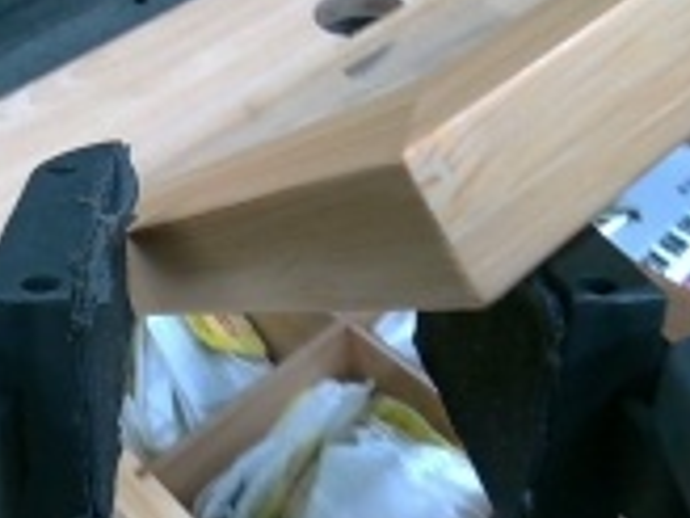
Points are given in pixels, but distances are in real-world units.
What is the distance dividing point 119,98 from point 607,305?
1.330 feet

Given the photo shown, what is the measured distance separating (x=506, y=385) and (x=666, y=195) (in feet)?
0.704

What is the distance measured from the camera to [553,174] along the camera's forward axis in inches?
3.18

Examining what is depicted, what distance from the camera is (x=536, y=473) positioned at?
0.088m

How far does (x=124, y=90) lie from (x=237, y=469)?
28.9 cm

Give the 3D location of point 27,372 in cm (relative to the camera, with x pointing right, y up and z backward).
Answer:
(-2.9, -1.0, -8.0)

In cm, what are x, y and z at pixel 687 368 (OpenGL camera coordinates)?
(2.8, -0.9, -7.9)

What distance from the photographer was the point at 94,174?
0.346 feet

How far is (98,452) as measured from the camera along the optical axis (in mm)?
86

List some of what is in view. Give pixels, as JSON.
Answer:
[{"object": "wooden lid", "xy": [607, 56]}]

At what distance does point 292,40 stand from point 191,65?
5.6 centimetres

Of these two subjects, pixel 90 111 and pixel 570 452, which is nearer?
pixel 570 452

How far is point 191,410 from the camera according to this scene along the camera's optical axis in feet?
0.832

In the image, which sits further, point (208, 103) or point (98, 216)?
point (208, 103)

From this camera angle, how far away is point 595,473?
0.089 meters

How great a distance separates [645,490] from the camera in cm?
8.3

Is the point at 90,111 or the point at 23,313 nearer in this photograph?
the point at 23,313

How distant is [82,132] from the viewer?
436mm
